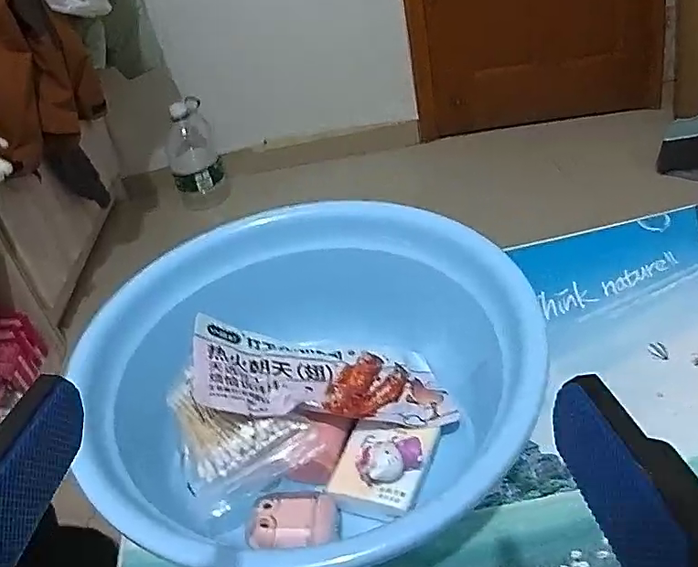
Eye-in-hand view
From the camera's viewpoint, the closer of the surface at (573, 72) and the surface at (485, 253) is the surface at (485, 253).
The depth of the surface at (621, 108) is 5.7 ft.
The depth at the surface at (38, 257) is 3.8 ft.
Looking through the camera, the surface at (197, 213) is about 5.4 ft away.
